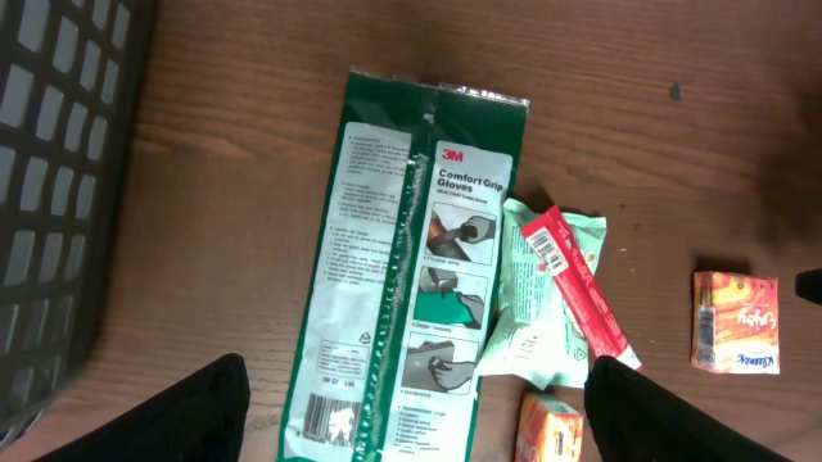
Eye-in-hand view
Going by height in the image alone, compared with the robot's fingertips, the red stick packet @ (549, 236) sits higher.
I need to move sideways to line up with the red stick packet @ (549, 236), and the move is 92mm right.
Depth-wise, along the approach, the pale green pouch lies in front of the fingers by 152mm.
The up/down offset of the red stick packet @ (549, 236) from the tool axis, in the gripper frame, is 56mm down.
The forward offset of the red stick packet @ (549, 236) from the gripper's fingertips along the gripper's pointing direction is 184mm.
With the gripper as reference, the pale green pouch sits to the right.
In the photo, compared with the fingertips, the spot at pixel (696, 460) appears lower.
